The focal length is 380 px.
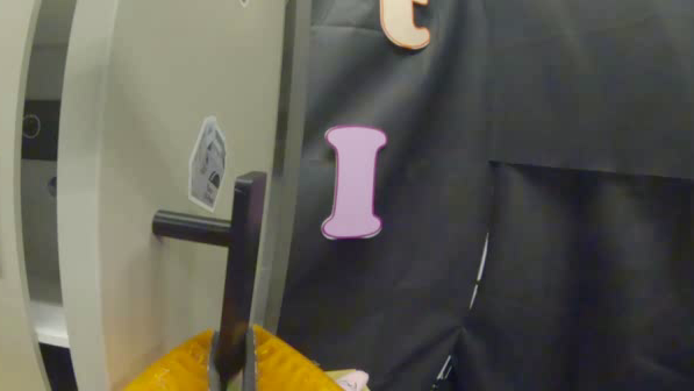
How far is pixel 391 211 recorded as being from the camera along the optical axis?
975 mm

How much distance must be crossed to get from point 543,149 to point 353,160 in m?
0.55

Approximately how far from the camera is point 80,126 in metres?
0.08

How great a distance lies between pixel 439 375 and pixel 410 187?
698 millimetres

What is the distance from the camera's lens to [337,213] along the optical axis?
3.058 feet

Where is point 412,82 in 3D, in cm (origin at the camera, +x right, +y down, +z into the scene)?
(19.7, -34.6, 98.6)

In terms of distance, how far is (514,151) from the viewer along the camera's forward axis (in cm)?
100.6

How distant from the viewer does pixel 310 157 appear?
0.90 m

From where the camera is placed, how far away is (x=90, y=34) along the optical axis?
0.261 ft

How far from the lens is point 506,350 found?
3.020ft

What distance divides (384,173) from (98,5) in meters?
0.90

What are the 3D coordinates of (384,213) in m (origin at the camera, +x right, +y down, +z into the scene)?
(0.099, 0.053, 0.969)

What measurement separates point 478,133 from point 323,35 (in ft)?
1.78

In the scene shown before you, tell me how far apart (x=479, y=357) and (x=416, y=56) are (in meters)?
0.98

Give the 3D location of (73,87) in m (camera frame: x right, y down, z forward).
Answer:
(-0.075, -0.036, 0.080)

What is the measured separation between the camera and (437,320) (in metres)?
1.04

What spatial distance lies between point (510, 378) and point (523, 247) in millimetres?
418

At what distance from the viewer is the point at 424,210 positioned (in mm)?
1005
